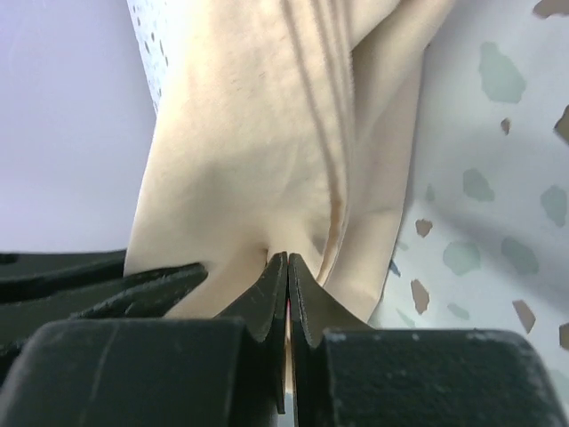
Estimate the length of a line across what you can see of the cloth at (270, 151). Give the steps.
Physical span ≈ 10.7 cm
Edge pixels: (155, 132), (407, 174)
Span in pixels = sqrt((407 - 155)^2 + (174 - 132)^2) = 255 px
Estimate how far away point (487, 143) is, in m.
0.13
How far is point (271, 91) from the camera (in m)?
0.12
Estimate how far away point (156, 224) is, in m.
0.14
